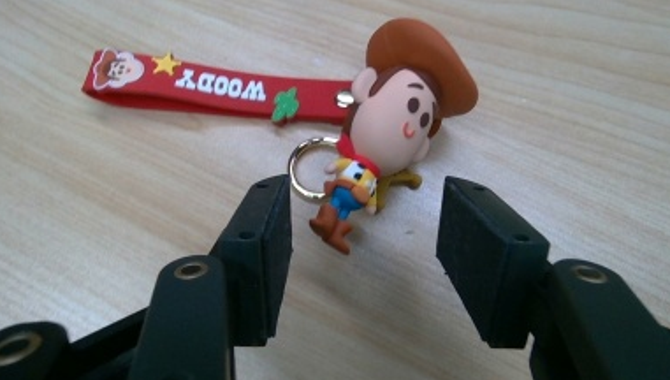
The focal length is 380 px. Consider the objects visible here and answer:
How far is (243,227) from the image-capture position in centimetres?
7.5

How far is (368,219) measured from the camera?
0.131 metres

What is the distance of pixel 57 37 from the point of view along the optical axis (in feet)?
0.530

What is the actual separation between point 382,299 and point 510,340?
0.163ft

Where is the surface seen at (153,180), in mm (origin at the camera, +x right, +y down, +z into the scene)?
(-65, -3, 137)

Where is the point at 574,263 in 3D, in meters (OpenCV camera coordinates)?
(0.043, 0.013, 0.069)

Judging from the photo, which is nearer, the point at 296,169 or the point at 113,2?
the point at 296,169

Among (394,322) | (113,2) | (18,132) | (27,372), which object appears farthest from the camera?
(113,2)

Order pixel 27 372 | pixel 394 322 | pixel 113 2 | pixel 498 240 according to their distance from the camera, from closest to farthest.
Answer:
pixel 27 372 < pixel 498 240 < pixel 394 322 < pixel 113 2

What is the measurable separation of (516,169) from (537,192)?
0.011 m

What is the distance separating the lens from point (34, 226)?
0.131 metres

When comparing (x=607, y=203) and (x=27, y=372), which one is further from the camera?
(x=607, y=203)

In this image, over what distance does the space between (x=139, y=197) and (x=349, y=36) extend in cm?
10.4

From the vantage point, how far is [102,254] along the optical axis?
0.127m

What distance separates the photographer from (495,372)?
0.372ft

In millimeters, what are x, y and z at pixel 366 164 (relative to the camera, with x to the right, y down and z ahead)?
(9, -7, 112)

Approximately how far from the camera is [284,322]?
0.119m

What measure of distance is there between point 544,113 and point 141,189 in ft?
0.501

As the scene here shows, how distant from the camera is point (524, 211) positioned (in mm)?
132

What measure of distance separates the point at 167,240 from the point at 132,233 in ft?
0.042

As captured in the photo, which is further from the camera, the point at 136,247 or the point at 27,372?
the point at 136,247

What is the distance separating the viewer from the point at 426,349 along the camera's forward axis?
116mm

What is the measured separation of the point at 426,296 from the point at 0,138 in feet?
0.545
